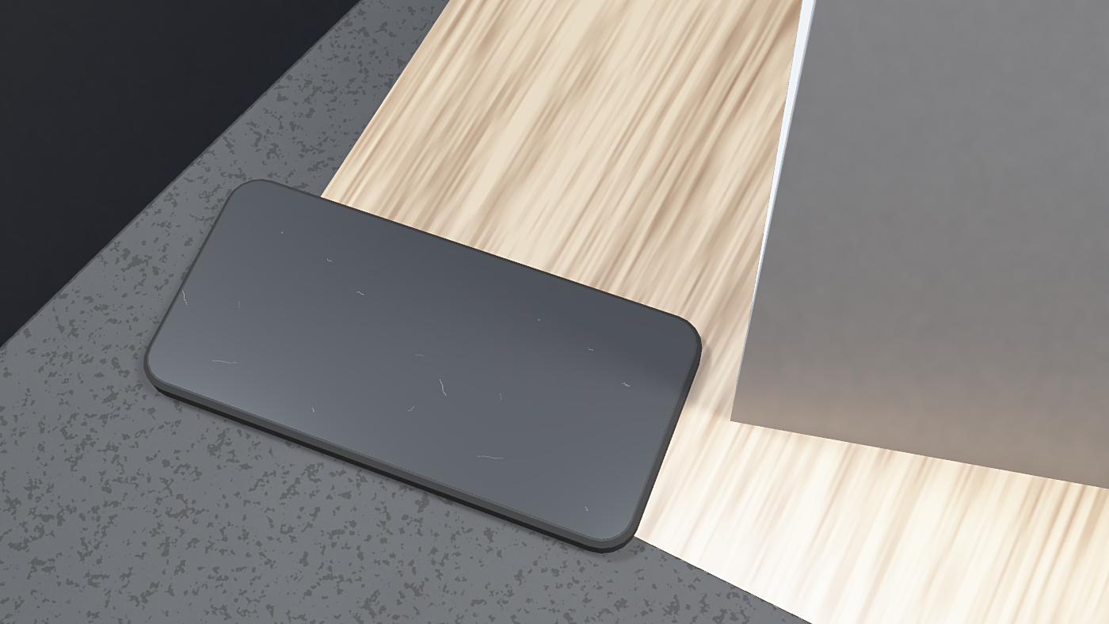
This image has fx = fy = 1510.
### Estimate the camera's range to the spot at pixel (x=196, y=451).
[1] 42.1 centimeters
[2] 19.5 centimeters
[1]

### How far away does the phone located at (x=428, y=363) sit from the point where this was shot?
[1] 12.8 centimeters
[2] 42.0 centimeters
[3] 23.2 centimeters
[2]

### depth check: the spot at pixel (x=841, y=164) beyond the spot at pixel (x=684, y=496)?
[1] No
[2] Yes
[1]

